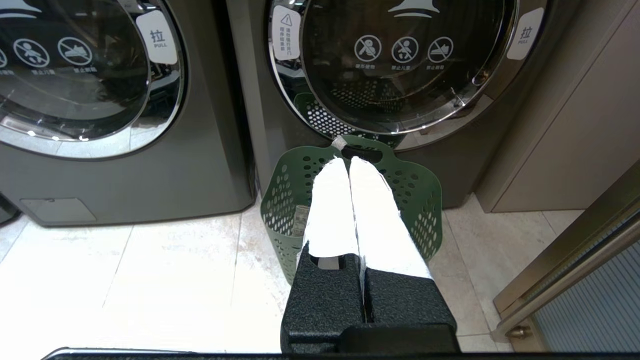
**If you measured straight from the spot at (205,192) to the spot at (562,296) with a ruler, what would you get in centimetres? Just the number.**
89.9

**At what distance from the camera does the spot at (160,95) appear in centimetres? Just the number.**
69.3

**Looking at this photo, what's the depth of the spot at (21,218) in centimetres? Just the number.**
102.1

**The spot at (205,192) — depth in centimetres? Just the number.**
94.4

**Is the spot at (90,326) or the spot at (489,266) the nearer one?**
spot at (90,326)

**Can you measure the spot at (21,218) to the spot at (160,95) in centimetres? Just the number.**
75.3

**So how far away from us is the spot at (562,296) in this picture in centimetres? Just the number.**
65.7

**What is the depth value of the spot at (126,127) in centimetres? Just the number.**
73.4

